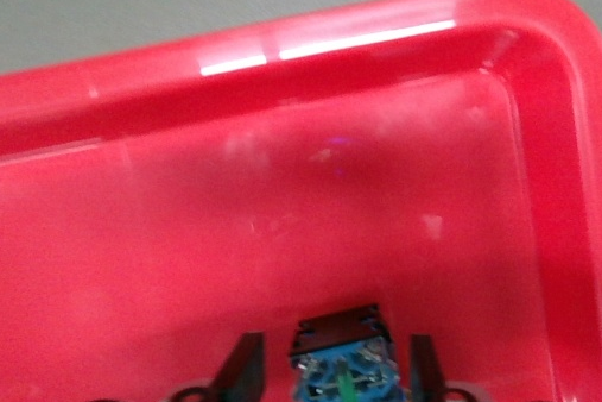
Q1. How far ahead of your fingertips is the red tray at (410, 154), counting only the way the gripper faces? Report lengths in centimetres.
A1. 1.4

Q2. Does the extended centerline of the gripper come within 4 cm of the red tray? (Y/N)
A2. N.

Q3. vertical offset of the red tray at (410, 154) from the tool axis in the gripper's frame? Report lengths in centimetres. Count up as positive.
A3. 7.2

